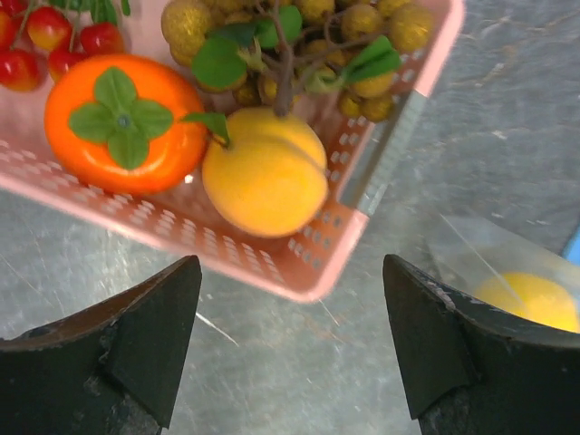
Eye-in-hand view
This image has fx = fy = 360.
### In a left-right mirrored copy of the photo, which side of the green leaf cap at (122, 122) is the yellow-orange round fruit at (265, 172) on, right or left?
left

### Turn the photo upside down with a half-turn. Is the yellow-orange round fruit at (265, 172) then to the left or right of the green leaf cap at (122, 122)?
left

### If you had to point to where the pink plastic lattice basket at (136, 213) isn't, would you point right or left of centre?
right

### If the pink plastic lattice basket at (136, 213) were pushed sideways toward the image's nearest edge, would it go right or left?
left

